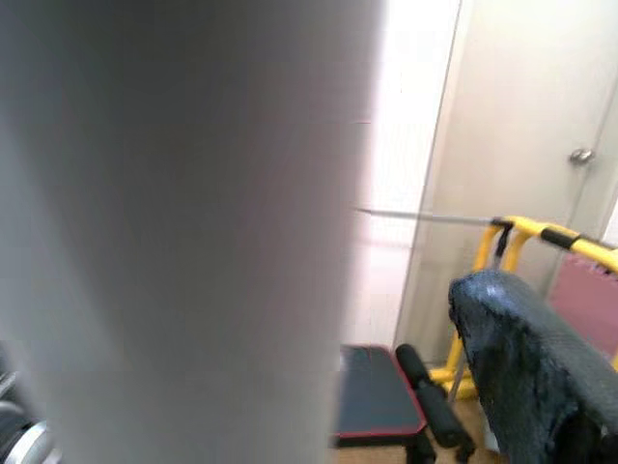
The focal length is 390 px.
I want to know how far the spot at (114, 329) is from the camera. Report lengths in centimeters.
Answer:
12.3 cm
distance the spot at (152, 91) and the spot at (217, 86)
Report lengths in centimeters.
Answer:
1.7 cm
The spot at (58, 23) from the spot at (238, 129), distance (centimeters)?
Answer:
4.9 cm
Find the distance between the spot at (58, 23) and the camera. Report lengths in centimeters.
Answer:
9.5 cm
